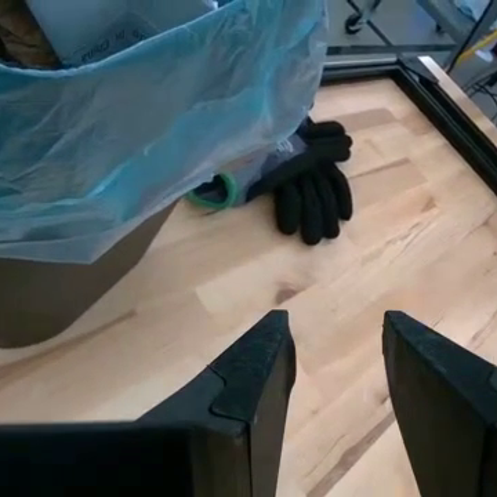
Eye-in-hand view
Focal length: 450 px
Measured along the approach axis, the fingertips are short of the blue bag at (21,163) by 2.5 centimetres.
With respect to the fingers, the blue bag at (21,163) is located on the left.
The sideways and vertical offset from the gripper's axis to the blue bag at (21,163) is 8.6 centimetres left and 3.7 centimetres up.
